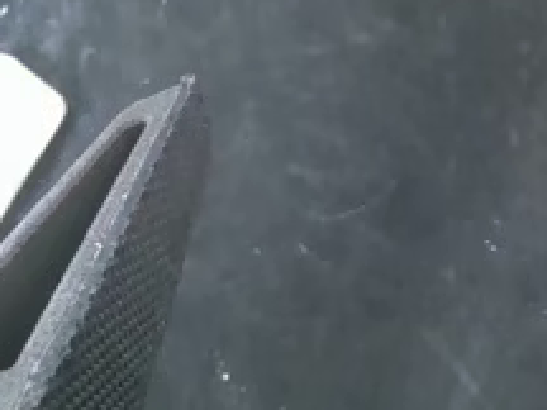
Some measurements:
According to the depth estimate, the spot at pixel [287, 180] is 29 centimeters from the camera.
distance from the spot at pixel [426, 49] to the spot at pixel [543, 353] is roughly 11 centimeters
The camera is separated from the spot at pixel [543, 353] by 26 centimeters.
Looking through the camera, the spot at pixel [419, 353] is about 27 centimeters away.
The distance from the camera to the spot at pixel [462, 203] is 26 centimeters.
